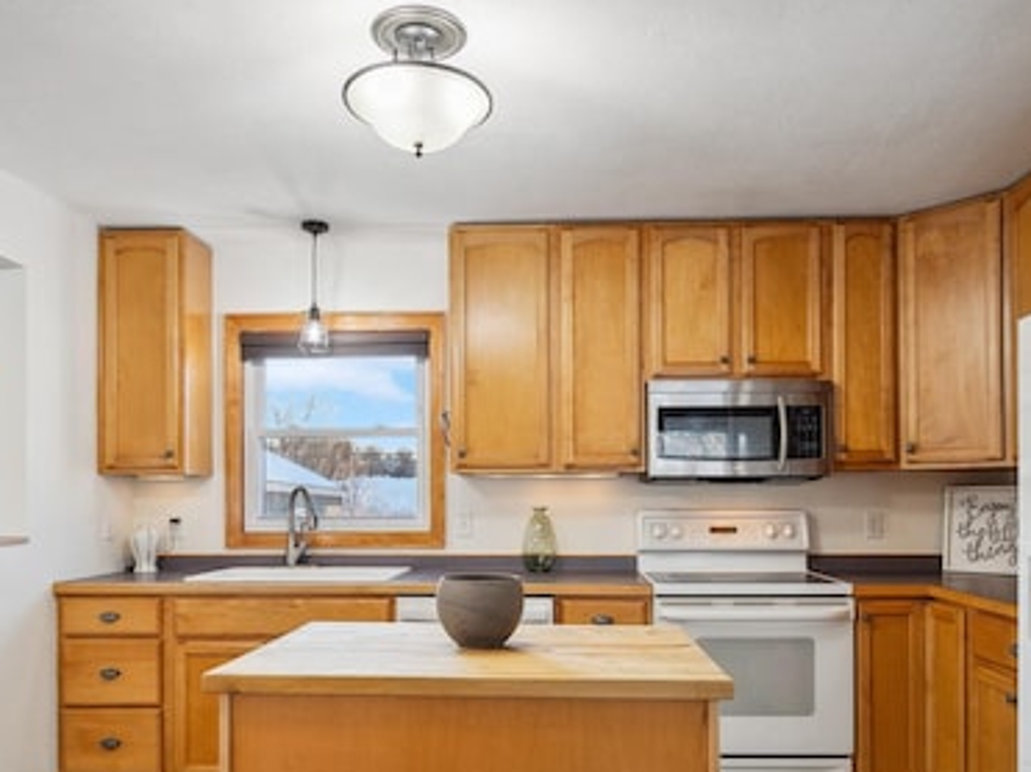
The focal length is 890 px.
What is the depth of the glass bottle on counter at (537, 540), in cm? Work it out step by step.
Edges: (539, 505), (539, 574)
Real span ≈ 29.5 cm
Span in pixels = 574 − 505 = 69 px
Depth = focal length × real span ÷ span in pixels = 890 × 29.5 ÷ 69 = 380.5 cm
